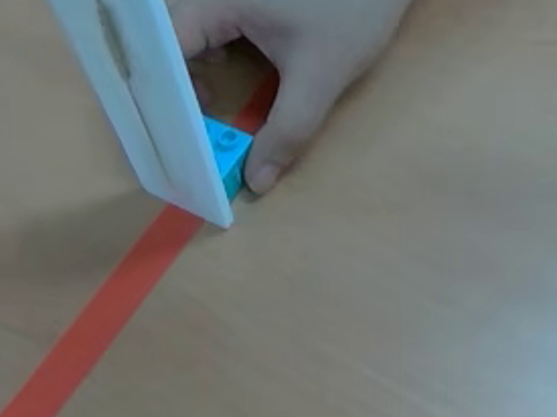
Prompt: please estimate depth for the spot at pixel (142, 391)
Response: It's about 32.7 centimeters away.

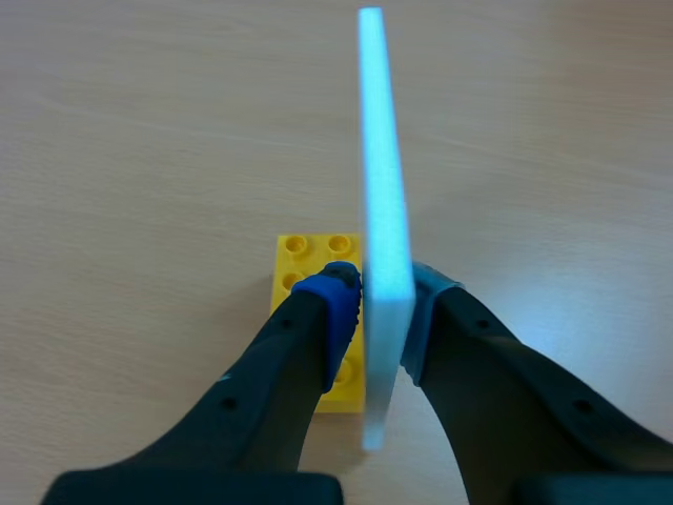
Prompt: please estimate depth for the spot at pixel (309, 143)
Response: It's about 22.8 centimeters away.

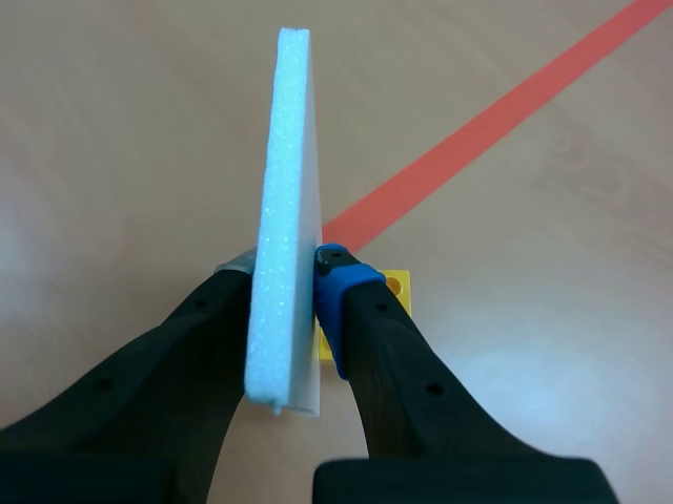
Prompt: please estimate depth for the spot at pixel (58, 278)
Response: It's about 18.0 centimeters away.

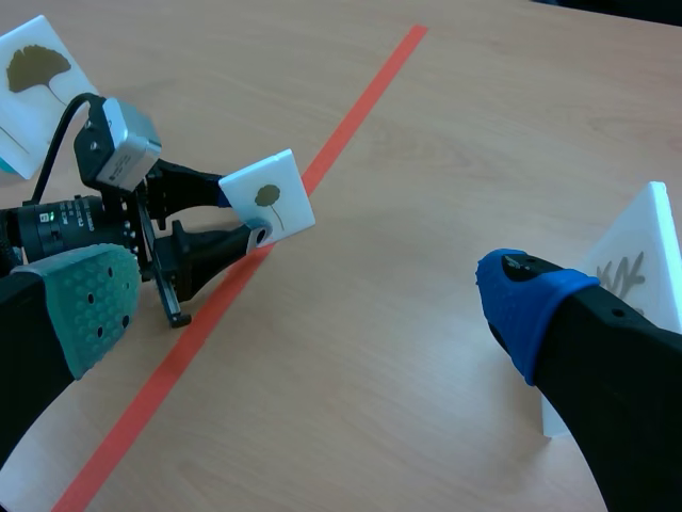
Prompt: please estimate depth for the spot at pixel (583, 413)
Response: It's about 7.9 centimeters away.

